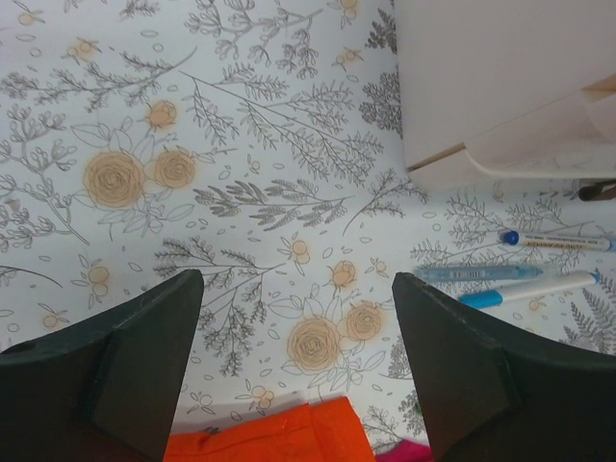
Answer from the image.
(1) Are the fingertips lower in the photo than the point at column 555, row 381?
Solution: No.
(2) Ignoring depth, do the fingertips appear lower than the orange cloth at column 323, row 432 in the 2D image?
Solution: No.
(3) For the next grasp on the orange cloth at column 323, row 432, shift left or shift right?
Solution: Hmm, right.
